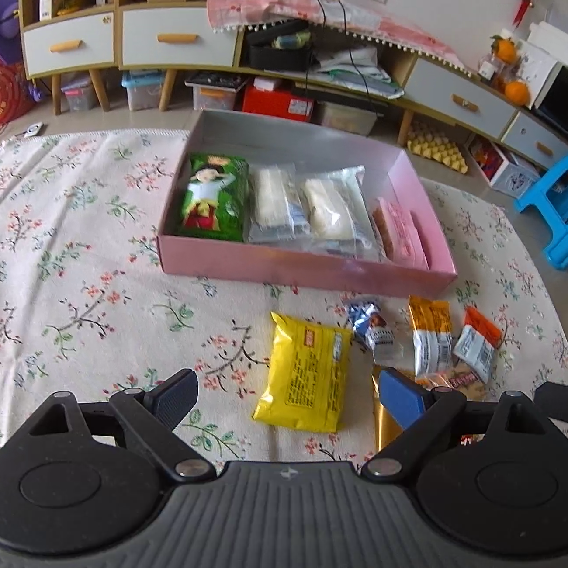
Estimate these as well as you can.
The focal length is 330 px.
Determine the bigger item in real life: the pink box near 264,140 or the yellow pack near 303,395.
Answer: pink box
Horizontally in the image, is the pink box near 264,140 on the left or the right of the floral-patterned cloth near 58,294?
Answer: right
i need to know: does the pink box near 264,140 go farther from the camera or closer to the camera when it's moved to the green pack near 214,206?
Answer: closer
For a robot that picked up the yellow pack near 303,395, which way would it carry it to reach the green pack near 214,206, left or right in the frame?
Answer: left
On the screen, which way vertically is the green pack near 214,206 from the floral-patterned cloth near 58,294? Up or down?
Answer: up
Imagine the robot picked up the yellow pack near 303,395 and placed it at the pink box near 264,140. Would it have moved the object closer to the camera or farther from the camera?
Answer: farther
